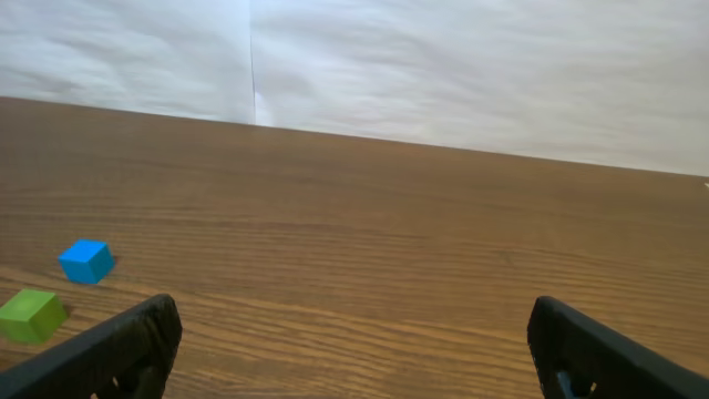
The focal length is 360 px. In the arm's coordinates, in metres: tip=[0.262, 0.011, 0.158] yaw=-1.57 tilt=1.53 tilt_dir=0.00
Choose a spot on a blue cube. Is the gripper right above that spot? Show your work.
Blue cube: at (86, 262)
Going straight down, the gripper lands: below the picture
Gap right in the picture ≈ -0.218 m
Gap up in the picture ≈ 0.163 m
Picture right, in the arm's axes = (cos(yaw), sin(yaw)) = (cos(-1.57), sin(-1.57)) = (0.001, -1.000)
Picture up, in the arm's axes = (-sin(yaw), cos(yaw)) = (1.000, 0.001)
Move = gap right × picture right + gap up × picture up = -0.218 × (0.001, -1.000) + 0.163 × (1.000, 0.001) = (0.163, 0.218) m
Target = tip + move = (0.262, 0.011) + (0.163, 0.218) = (0.425, 0.229) m
Distance to move = √(0.163² + 0.218²) = 0.272 m
Lined up (within 0.02 m)? 0.272 ≥ 0.02, so no
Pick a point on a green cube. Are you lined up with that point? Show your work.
Green cube: at (33, 314)
Going straight down, the gripper lands: below the picture
Gap right in the picture ≈ -0.219 m
Gap up in the picture ≈ 0.106 m
Picture right, in the arm's axes = (cos(yaw), sin(yaw)) = (cos(-1.57), sin(-1.57)) = (0.001, -1.000)
Picture up, in the arm's axes = (-sin(yaw), cos(yaw)) = (1.000, 0.001)
Move = gap right × picture right + gap up × picture up = -0.219 × (0.001, -1.000) + 0.106 × (1.000, 0.001) = (0.106, 0.219) m
Target = tip + move = (0.262, 0.011) + (0.106, 0.219) = (0.368, 0.230) m
Distance to move = √(0.106² + 0.219²) = 0.243 m
Lined up (within 0.02 m)? 0.243 ≥ 0.02, so no
